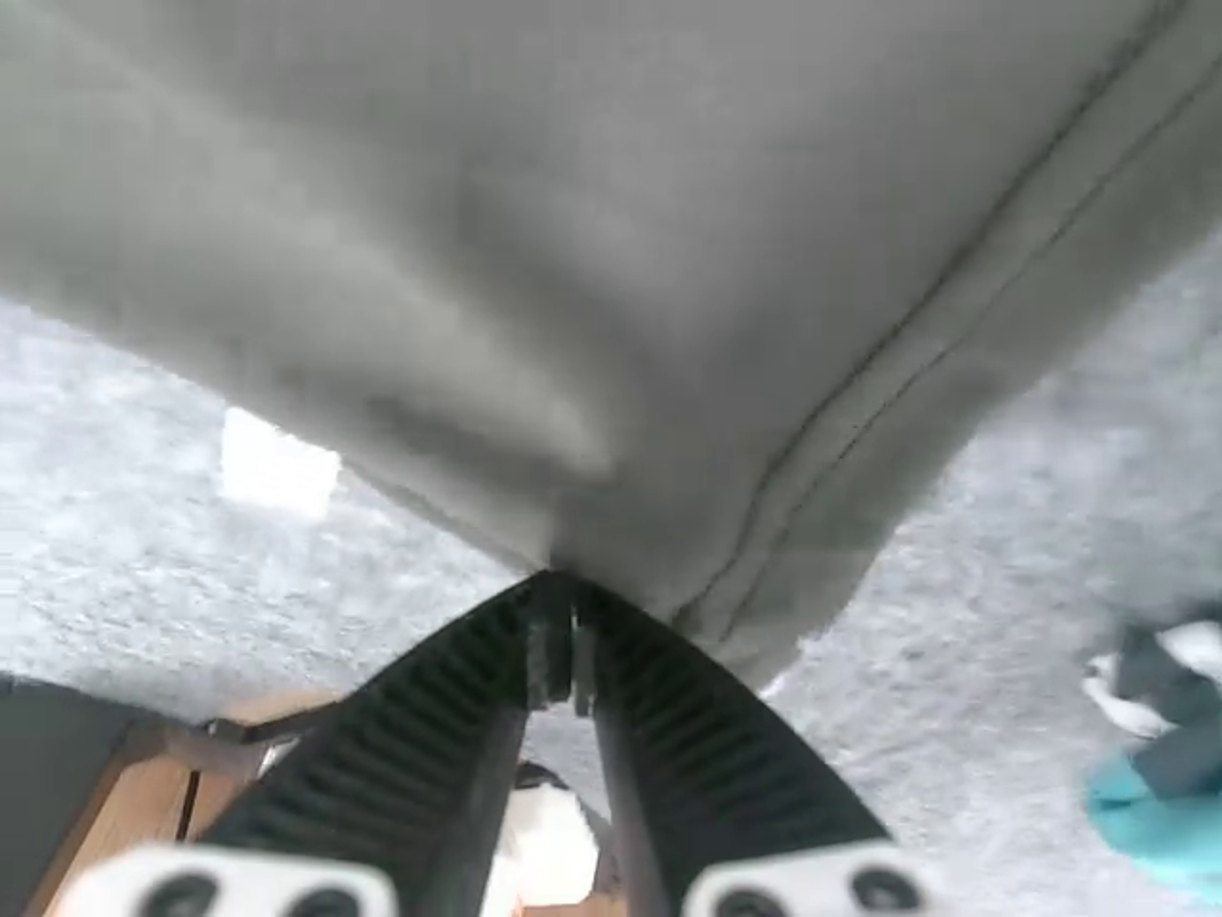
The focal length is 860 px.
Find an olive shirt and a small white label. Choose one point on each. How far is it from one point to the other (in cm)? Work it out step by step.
Olive shirt: at (571, 287), depth ≈ 11.6 cm
Small white label: at (279, 463), depth ≈ 15.9 cm
Gap across the image ≈ 6.2 cm
Depth gap = 15.9 − 11.6 = 4.3 cm
Straight-line distance = √(gap across the image² + depth gap²) = √(6.2² + 4.3²) = 7.5 cm
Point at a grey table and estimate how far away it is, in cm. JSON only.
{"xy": [1070, 572], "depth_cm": 14.4}
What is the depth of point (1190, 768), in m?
0.137
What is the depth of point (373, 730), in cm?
9.5
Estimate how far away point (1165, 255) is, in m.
0.099
